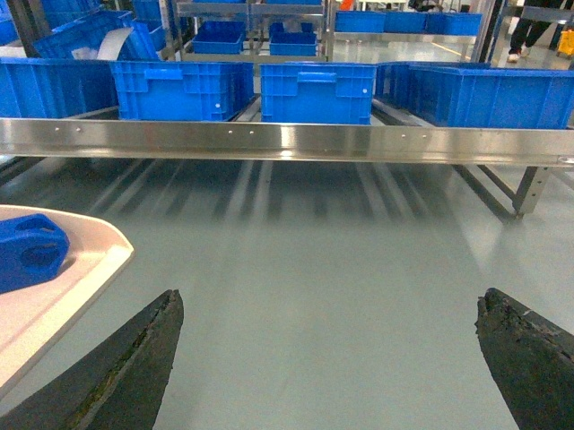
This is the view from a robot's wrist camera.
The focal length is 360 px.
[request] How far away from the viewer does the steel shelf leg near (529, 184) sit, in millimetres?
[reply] 1183 millimetres
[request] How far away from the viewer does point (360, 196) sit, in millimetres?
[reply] 1355 millimetres
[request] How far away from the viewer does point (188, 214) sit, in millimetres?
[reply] 1251 millimetres
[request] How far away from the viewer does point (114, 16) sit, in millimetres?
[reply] 1341 millimetres
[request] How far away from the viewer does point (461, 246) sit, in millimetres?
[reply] 1093 millimetres
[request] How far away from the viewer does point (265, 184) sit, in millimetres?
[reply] 1446 millimetres
